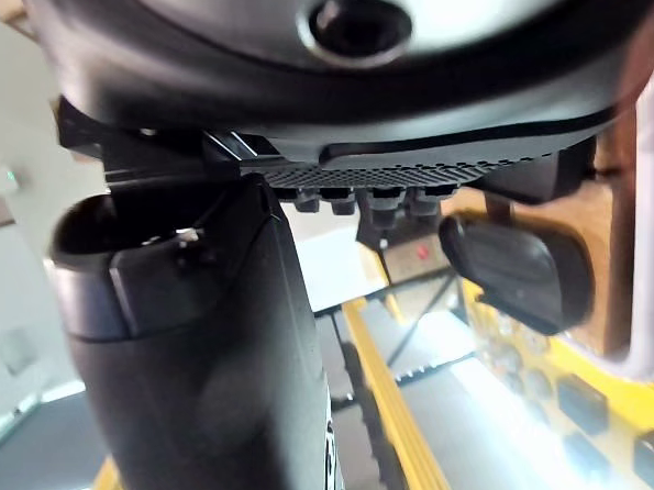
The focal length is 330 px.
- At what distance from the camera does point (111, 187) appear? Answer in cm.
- The camera is 5.8 cm from point (111, 187).
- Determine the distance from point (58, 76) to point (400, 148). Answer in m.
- It comes to 0.060 m.
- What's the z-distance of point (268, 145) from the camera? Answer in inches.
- Point (268, 145) sits about 2.5 in away.
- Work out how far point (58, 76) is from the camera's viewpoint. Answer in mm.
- Its depth is about 52 mm.
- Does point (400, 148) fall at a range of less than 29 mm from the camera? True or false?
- false
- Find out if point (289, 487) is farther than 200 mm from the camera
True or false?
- false
